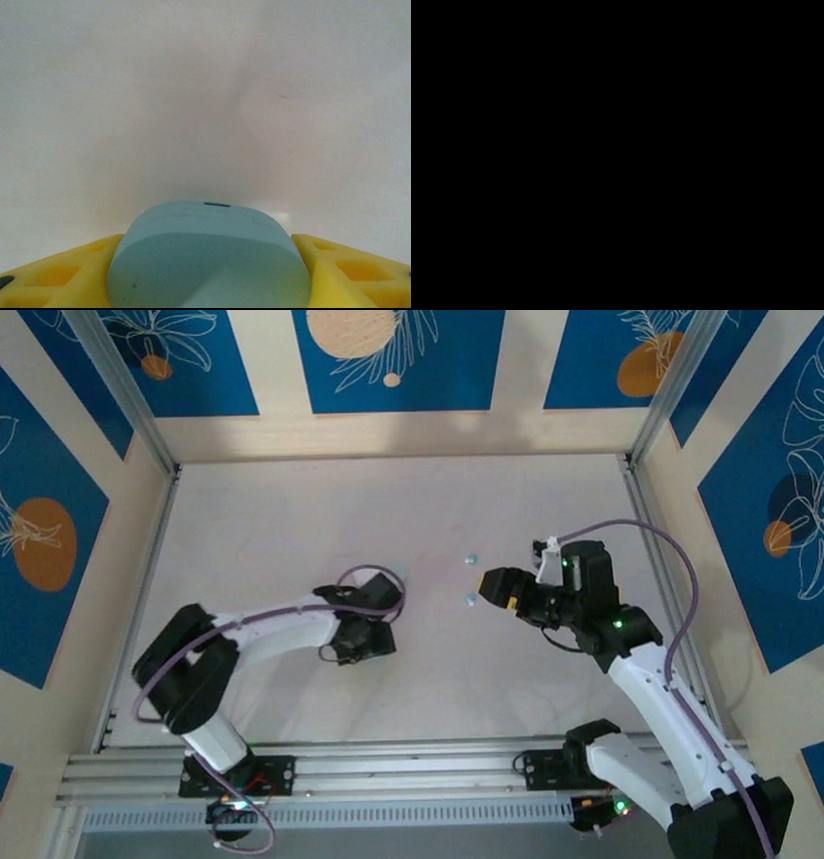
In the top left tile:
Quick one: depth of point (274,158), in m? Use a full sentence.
Along the camera's viewing axis, point (274,158) is 0.107 meters out.

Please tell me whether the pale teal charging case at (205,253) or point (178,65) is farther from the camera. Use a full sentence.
Seen from the camera, of the pale teal charging case at (205,253) and point (178,65) the further one is point (178,65).

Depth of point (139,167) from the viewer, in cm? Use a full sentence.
Measured from the camera, point (139,167) is 10.1 centimeters away.

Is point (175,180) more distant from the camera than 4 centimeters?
yes

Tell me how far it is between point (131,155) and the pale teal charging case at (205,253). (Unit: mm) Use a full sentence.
As the crow flies, point (131,155) to the pale teal charging case at (205,253) is 51 millimeters.

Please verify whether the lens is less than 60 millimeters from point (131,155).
no

